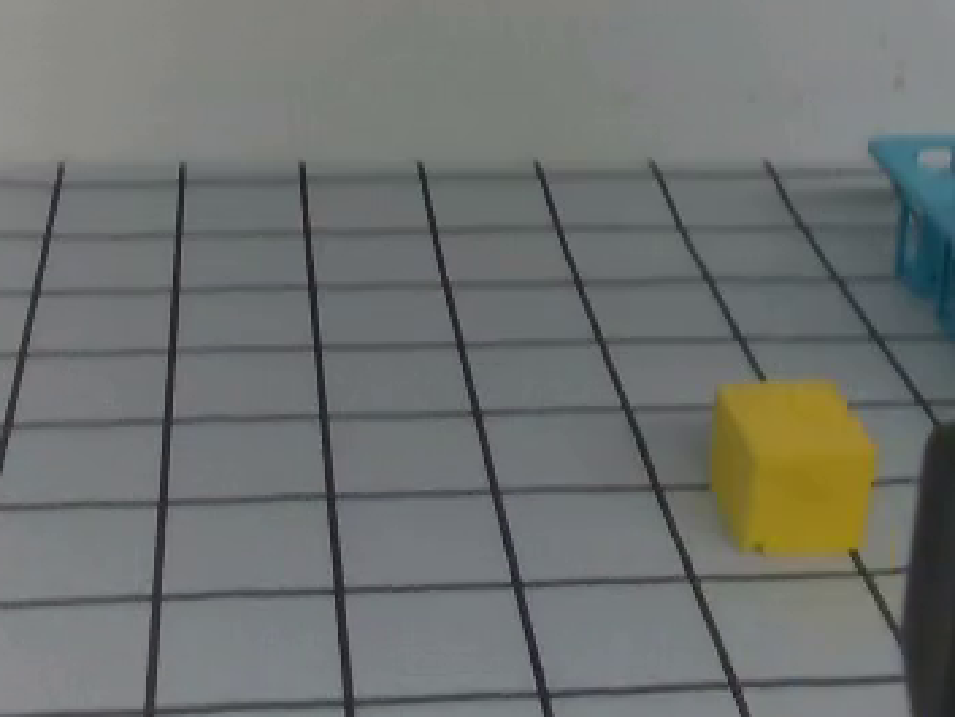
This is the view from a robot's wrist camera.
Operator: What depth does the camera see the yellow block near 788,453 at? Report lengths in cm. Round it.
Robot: 49 cm.
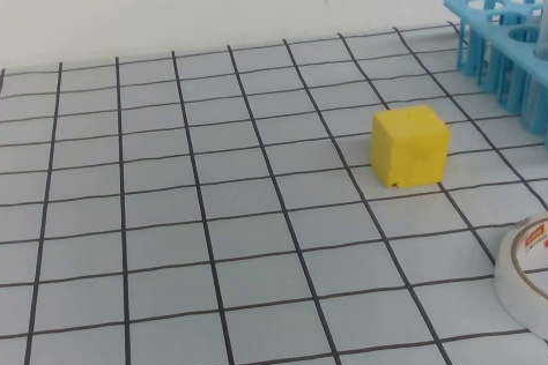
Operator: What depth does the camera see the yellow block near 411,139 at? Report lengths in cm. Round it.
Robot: 44 cm.
